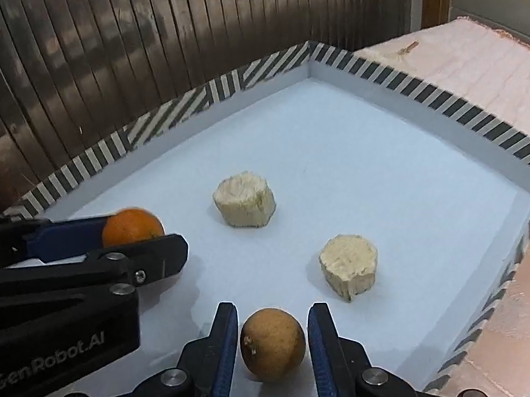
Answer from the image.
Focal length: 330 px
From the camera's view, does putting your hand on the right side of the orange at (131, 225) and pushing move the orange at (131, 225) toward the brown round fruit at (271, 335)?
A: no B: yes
A: no
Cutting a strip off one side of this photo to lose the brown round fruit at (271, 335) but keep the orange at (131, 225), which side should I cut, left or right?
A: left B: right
B: right
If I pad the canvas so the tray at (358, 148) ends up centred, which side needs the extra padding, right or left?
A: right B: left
A: right
